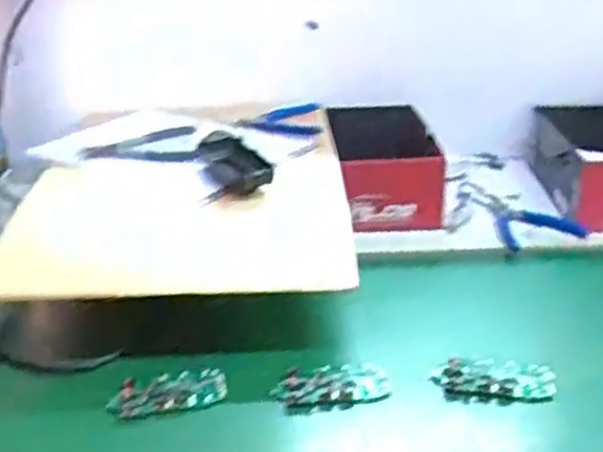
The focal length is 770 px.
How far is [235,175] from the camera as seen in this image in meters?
0.815

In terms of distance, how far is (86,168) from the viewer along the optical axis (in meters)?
0.824

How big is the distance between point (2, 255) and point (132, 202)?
144mm

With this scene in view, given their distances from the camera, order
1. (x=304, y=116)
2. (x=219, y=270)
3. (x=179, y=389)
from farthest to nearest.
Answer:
(x=304, y=116) → (x=219, y=270) → (x=179, y=389)

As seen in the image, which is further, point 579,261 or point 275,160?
point 579,261

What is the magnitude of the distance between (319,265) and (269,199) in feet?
0.354

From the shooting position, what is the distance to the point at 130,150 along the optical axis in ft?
2.844

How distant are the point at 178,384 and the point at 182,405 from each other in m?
0.021

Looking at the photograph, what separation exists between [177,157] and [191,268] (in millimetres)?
180

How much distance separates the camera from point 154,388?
650 millimetres

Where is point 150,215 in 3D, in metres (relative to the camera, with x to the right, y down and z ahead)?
(-0.153, -0.011, 0.770)

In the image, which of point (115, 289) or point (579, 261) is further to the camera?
point (579, 261)

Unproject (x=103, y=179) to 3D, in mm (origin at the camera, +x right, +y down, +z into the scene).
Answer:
(-212, -50, 808)

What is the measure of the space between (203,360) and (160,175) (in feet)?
0.720

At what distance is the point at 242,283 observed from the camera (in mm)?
704

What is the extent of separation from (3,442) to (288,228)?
1.052 ft

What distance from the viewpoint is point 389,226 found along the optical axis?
2.973ft

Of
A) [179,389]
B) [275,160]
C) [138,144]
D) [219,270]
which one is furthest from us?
[138,144]

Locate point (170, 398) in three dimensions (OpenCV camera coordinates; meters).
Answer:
(-0.110, 0.144, 0.636)

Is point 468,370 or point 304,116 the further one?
point 304,116

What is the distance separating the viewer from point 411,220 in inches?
35.73

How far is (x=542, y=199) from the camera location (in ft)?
3.374

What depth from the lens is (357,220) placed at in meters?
0.906
